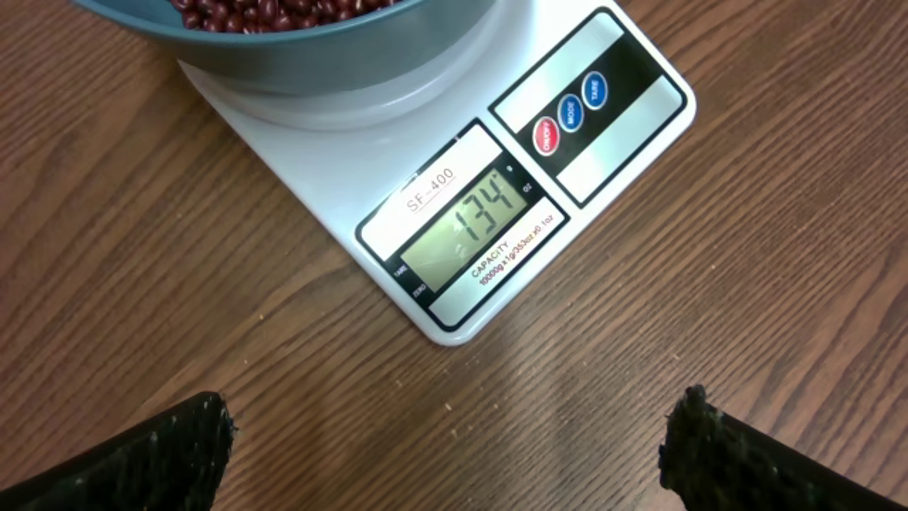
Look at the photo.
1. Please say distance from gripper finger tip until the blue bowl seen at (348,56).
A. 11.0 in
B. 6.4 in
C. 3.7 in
C
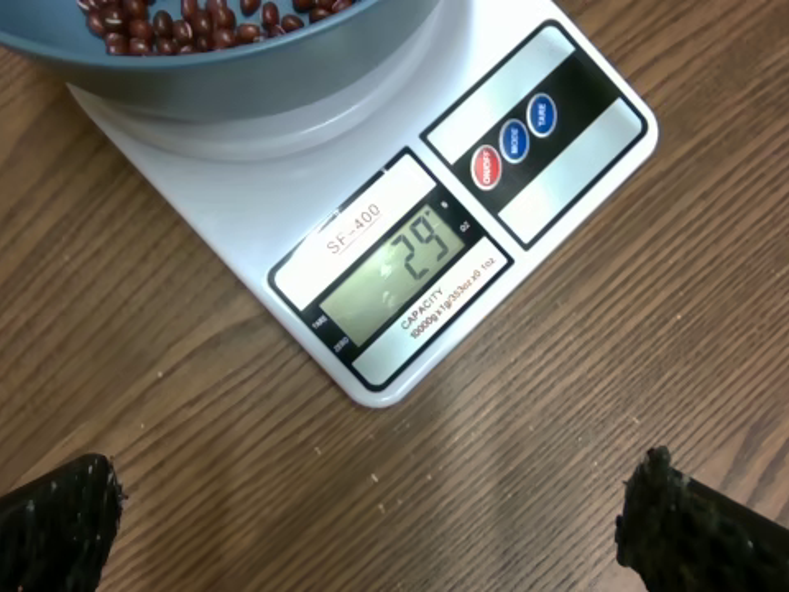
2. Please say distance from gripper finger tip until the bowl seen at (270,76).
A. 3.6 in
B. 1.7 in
A
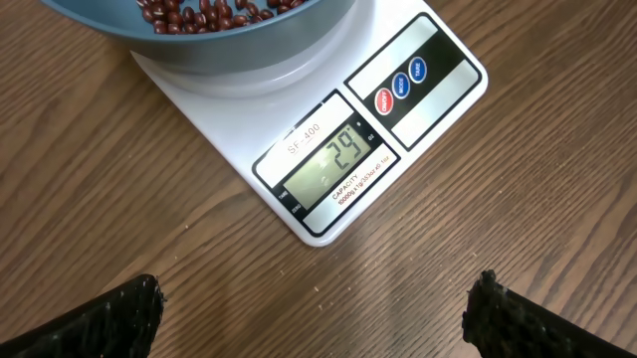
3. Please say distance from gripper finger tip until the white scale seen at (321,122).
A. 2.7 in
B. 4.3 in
B
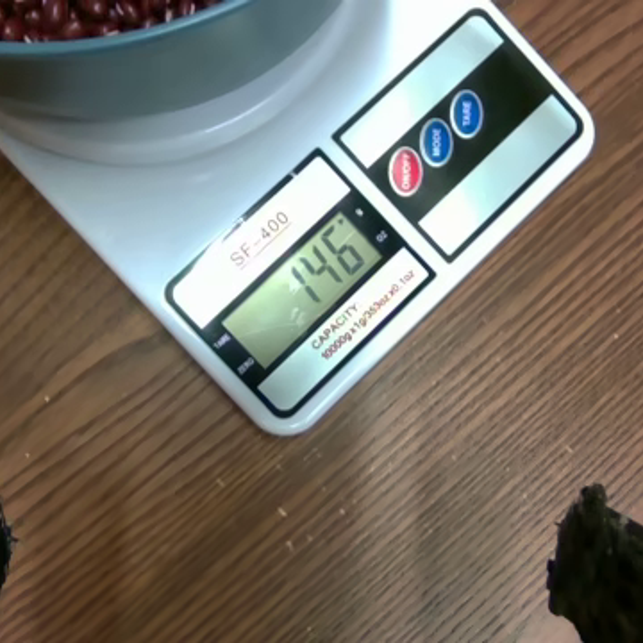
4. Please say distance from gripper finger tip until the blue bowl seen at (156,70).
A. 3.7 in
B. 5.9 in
A
